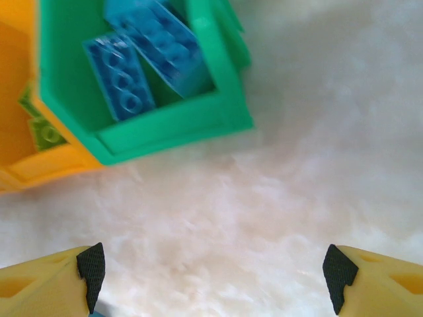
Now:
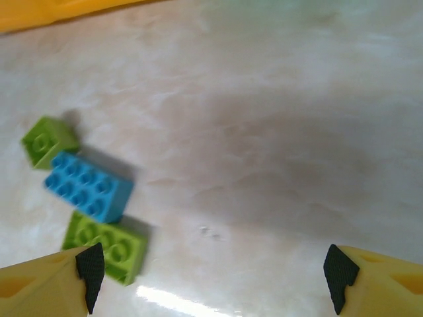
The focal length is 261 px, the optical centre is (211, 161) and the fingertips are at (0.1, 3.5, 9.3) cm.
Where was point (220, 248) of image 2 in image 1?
out of view
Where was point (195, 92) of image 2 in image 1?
[141, 236]
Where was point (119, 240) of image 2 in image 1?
out of view
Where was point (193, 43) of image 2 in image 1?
[133, 192]
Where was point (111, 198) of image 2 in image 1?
out of view
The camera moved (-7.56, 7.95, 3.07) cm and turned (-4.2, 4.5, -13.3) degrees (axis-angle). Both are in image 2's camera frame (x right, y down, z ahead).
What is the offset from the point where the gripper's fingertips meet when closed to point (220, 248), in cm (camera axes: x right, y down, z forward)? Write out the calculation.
In image 1: out of view, so can't triangulate
Depth ≈ 16.4 cm
Right of the camera = (x - centre x) × depth / focal length = (220 - 211) × 16.4 / 261 = 0.6 cm
Down from the camera = (y - centre y) × depth / focal length = (248 - 161) × 16.4 / 261 = 5.5 cm
Offset = (right, down, depth) - fingertips = (0.6, 5.5, 16.4) - (0.1, 3.5, 9.3) = (0.5, 2.0, 7.1) cm
Is that point where the fingertips would close? no
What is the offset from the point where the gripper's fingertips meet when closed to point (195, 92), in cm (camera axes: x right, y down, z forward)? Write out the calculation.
In image 1: (141, 236)
Lens distortion: small
Without the rotation = (141, 236) rotated by (4.2, -4.5, 13.3) degrees = (106, 197)
Parallax in y = 197 - 92 = 105 px
Pixels from centre = 197 - 161 = 36 px
Depth = (focal length × move down - pixels from centre × move ahead) / parallax = (261 × 7.95 - 36 × 3.07) / 105 = (2074.95 - 110.52) / 105 = 1964.43 / 105 = 18.7 cm
Right of the camera = (x - centre x) × depth / focal length = (195 - 211) × 18.7 / 261 = -1.1 cm
Down from the camera = (y - centre y) × depth / focal length = (92 - 161) × 18.7 / 261 = -4.9 cm
Offset = (right, down, depth) - fingertips = (-1.1, -4.9, 18.7) - (0.1, 3.5, 9.3) = (-1.2, -8.4, 9.4) cm
Is that point where the fingertips would close? no
